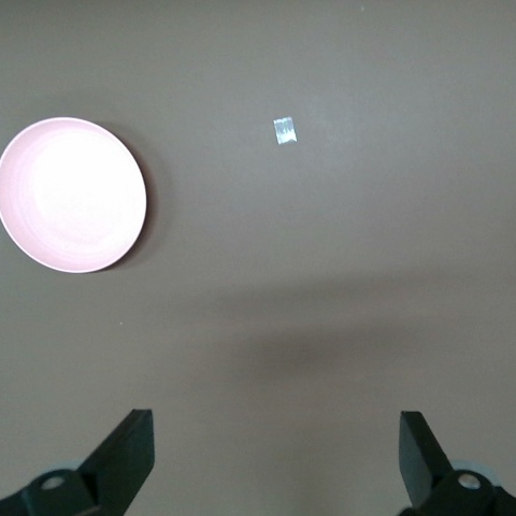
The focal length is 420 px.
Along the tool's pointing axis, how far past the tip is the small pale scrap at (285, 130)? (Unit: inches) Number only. 15.3
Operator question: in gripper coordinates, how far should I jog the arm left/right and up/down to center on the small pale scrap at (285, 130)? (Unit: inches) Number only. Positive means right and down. [-0.6, -7.8]
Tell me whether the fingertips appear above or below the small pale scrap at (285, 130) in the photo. below
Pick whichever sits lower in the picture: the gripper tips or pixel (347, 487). pixel (347, 487)
